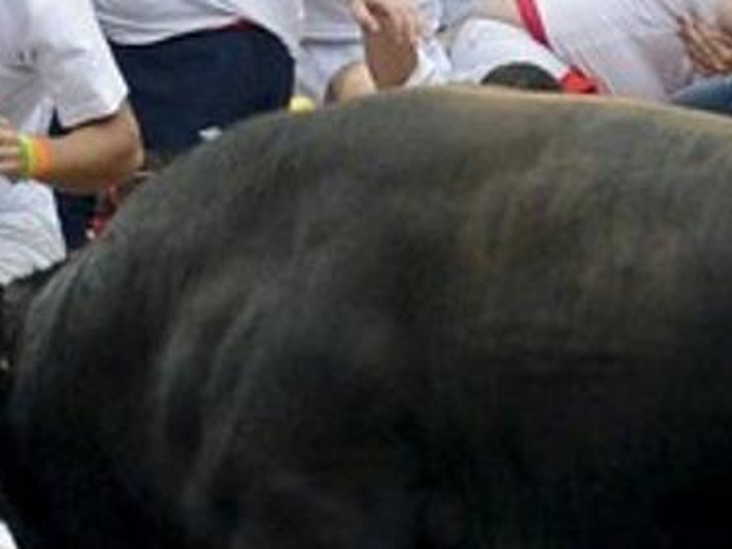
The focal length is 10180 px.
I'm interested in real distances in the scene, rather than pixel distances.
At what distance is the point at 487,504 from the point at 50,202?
6065mm

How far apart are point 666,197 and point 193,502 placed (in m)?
1.26

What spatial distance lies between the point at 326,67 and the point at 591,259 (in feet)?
32.4

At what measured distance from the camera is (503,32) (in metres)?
23.4

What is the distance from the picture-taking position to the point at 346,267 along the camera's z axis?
1609 centimetres

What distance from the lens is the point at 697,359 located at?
15.5 metres

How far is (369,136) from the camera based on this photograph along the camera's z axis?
53.3 feet

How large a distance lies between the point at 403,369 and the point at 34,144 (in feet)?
16.3

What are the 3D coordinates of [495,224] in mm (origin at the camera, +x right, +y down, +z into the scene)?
(202, -78, 15889)

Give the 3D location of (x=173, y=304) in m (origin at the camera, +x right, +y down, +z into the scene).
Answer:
(-0.31, 0.05, 16.60)

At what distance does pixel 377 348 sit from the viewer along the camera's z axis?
52.4 ft

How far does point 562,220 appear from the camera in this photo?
51.8 ft

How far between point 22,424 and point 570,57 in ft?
20.3

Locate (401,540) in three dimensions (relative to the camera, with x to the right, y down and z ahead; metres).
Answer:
(0.06, 0.42, 16.07)

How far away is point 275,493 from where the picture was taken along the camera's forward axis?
53.0ft

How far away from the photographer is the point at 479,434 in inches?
626

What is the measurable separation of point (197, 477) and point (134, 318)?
1.29ft

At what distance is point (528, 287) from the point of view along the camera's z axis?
51.7ft
